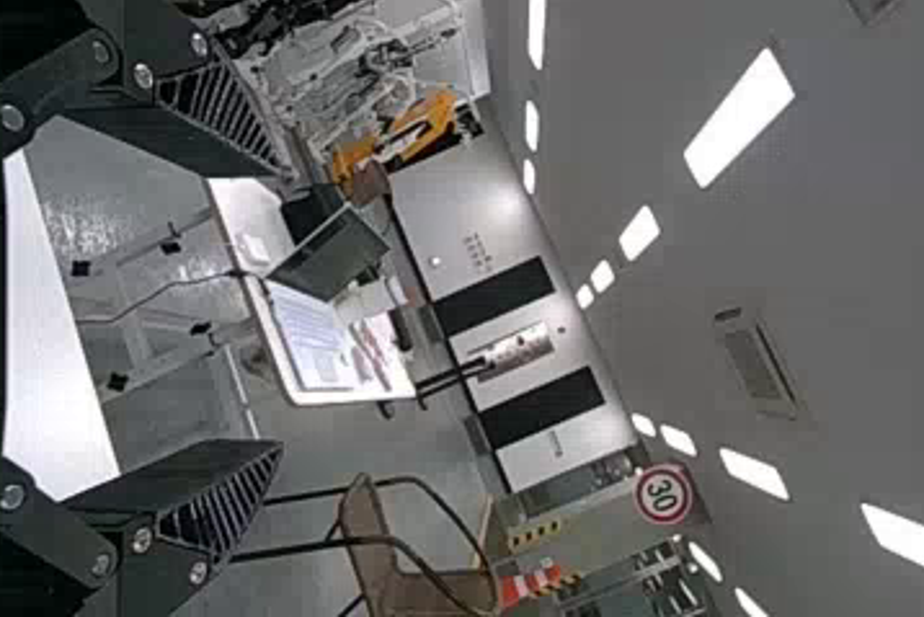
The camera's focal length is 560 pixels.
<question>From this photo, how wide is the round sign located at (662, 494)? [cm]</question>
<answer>roughly 50.3 centimetres</answer>
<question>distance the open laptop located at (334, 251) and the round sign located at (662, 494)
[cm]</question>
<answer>roughly 408.5 centimetres</answer>
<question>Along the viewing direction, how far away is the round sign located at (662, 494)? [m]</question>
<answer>roughly 4.520 metres</answer>
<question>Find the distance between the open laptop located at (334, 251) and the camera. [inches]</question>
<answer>roughly 49.7 inches</answer>
